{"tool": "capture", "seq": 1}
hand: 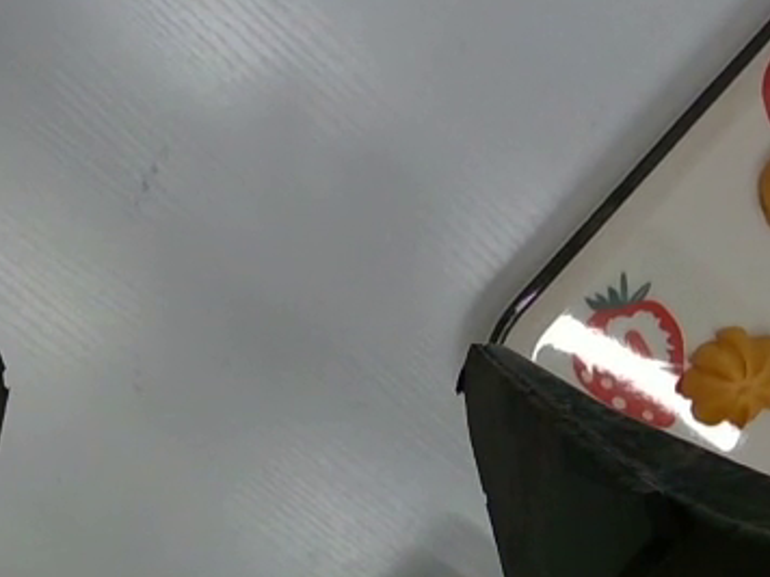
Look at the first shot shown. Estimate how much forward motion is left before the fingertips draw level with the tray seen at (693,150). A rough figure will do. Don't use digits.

Seventeen centimetres

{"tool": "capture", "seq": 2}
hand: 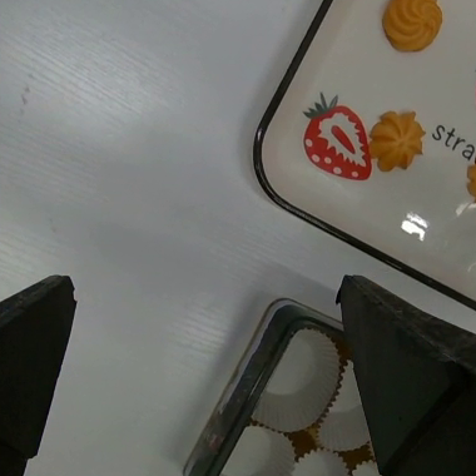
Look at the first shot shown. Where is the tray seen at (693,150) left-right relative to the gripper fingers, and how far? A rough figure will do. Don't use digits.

Right eighteen centimetres

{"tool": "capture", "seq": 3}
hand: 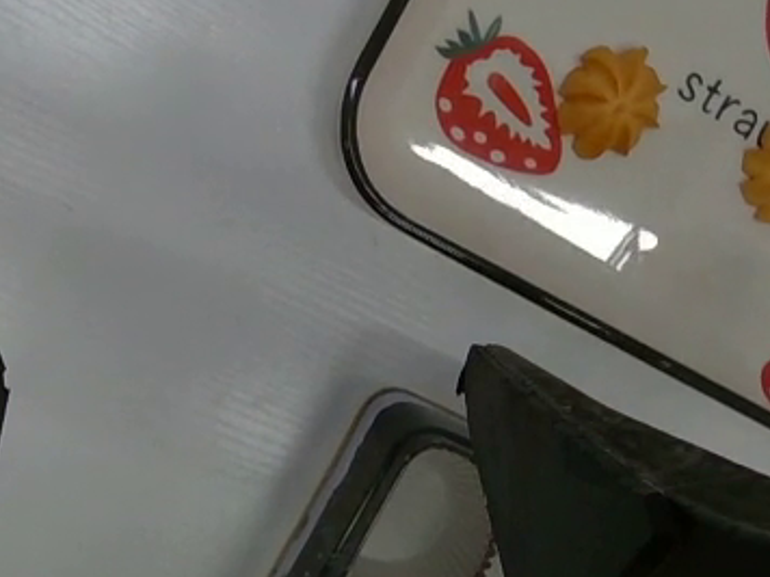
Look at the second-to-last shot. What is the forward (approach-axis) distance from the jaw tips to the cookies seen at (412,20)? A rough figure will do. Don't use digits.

Twenty-four centimetres

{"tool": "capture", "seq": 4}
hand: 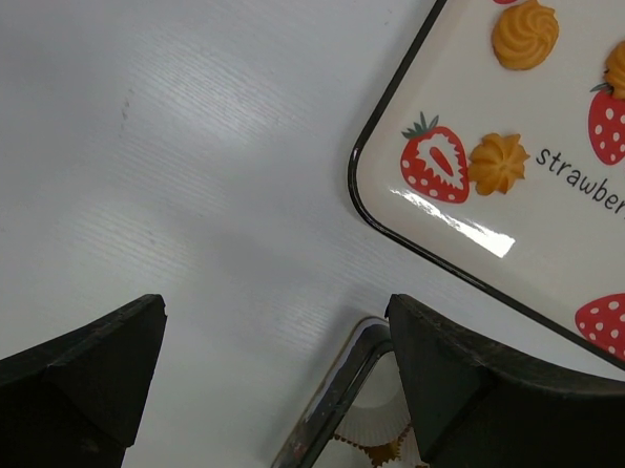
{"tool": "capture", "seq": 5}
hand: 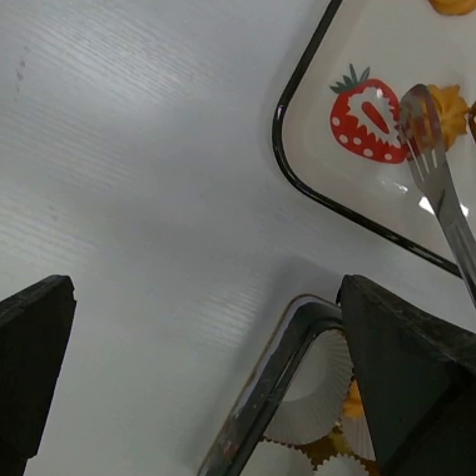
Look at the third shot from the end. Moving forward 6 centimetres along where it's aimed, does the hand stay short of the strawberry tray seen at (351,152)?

Yes

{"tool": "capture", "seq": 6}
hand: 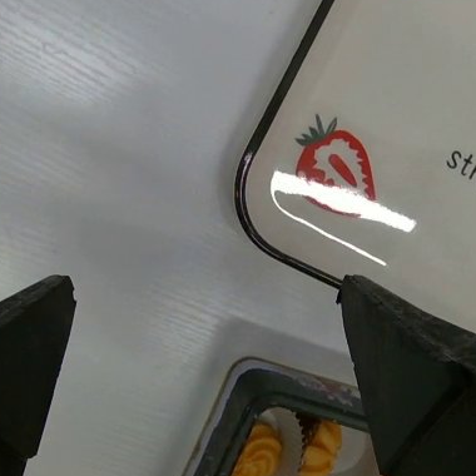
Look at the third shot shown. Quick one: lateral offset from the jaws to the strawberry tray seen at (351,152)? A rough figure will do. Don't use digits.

Right four centimetres

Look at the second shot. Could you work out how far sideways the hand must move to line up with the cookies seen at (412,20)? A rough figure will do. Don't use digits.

Right thirteen centimetres

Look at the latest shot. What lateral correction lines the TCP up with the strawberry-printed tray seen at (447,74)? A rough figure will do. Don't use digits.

Right fourteen centimetres

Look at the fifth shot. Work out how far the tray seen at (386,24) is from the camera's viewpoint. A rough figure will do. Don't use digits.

Thirty centimetres

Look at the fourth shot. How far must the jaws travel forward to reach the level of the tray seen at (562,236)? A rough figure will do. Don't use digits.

Twelve centimetres

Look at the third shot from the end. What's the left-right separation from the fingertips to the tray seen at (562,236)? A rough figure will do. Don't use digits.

Right twenty-one centimetres

